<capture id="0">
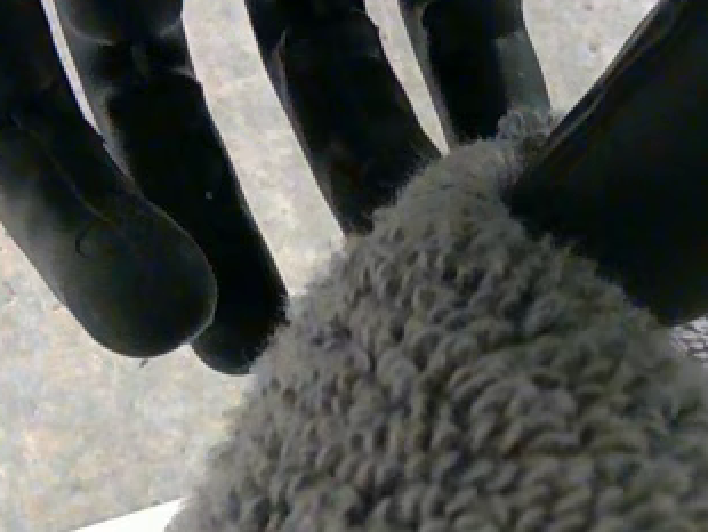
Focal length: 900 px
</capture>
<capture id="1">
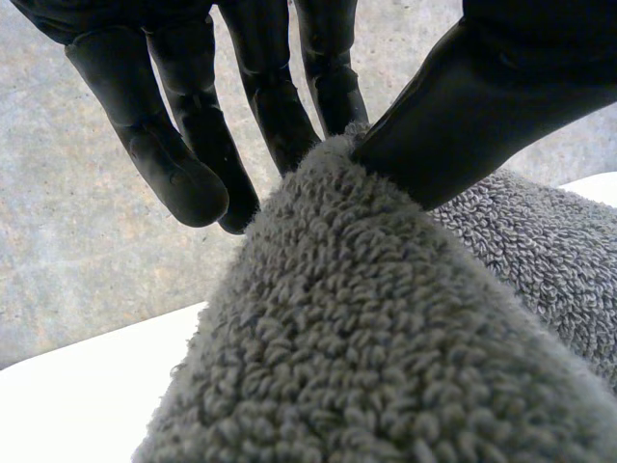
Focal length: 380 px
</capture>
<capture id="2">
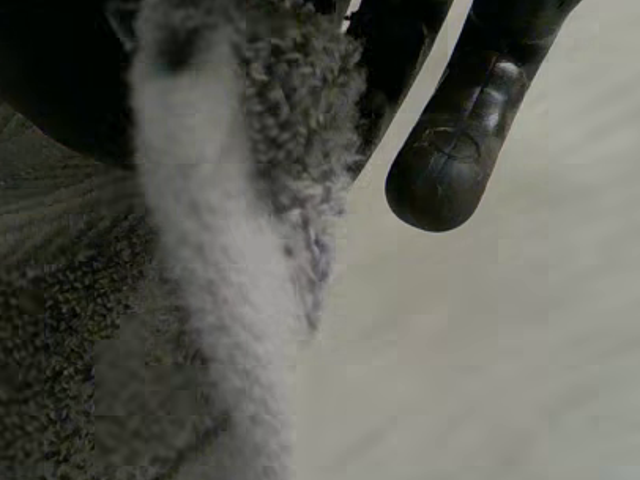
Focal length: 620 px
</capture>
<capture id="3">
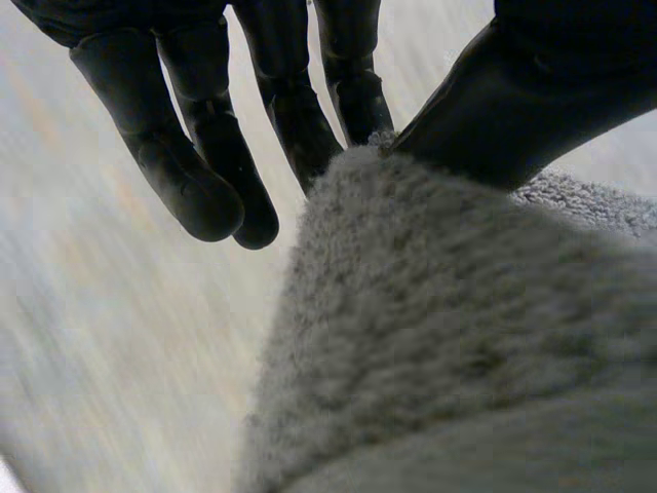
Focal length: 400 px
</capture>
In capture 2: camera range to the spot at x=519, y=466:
543 mm
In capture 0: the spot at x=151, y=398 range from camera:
618 mm
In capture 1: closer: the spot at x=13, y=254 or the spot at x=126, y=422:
the spot at x=126, y=422
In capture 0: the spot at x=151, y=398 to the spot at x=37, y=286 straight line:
104 mm
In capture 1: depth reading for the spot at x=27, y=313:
556 mm
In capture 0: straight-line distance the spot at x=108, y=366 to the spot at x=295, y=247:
151 mm
